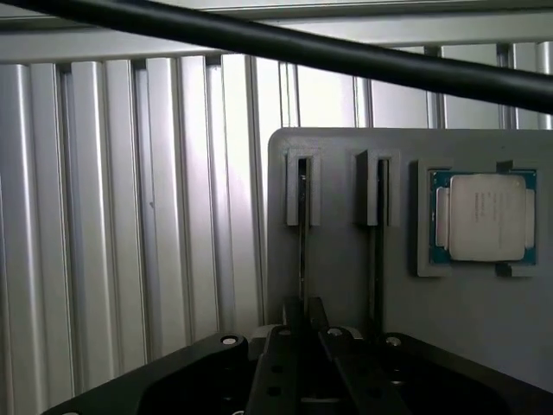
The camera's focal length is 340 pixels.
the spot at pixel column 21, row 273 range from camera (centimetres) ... 18.1
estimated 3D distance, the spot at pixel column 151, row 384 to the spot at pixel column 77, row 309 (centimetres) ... 12.8
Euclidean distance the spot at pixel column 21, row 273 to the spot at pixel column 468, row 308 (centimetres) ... 23.7
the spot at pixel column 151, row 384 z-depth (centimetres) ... 8.0
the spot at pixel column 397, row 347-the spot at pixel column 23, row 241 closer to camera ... spot at pixel column 397, row 347
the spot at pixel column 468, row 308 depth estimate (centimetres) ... 17.3
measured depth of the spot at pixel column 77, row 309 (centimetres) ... 18.2
